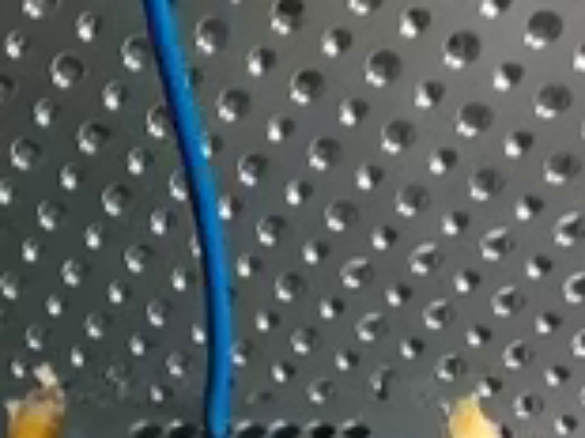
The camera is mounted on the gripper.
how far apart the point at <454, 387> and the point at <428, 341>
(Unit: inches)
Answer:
0.8
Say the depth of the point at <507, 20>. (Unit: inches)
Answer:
11.5
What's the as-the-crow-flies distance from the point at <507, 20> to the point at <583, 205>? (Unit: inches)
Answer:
2.3
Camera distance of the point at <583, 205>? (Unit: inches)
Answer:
12.5
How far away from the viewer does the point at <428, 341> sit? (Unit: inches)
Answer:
13.5
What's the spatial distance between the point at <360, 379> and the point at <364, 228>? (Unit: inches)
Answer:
2.2
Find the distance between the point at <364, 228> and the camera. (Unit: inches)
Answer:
12.7
